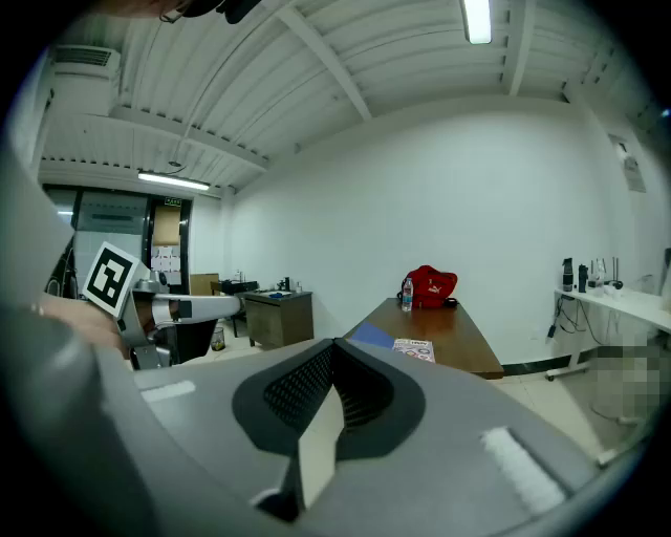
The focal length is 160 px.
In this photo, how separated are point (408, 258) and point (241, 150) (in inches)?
108.99

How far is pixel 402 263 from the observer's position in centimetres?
131.2

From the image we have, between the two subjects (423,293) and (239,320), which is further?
(239,320)

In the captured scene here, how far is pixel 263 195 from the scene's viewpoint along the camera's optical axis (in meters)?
2.376

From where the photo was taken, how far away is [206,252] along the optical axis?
2863 mm

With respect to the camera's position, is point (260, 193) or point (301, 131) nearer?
point (301, 131)

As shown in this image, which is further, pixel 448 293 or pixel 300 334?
pixel 300 334

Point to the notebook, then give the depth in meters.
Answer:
(411,347), 0.499 meters

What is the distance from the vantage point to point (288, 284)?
2.037 m

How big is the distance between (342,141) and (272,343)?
8.117 ft

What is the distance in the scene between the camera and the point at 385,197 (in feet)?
4.495

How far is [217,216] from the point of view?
10.087 feet

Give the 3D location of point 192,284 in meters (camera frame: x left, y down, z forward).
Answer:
(2.887, 0.401, 2.528)

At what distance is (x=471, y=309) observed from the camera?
100.9 cm

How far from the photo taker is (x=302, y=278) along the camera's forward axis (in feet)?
6.290

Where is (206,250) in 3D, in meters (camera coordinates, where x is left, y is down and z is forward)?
(2.820, -0.317, 2.865)

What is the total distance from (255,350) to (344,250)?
169.5 centimetres

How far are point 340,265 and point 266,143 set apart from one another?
215.2 cm
